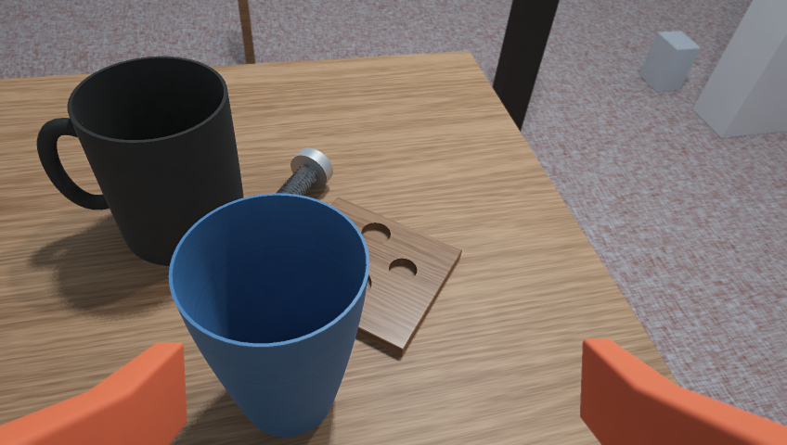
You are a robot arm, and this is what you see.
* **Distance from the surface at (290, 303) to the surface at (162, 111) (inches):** 7 inches
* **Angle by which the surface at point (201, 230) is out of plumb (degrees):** 3 degrees
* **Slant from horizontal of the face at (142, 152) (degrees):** 90 degrees
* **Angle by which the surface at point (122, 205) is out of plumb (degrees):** 1 degree
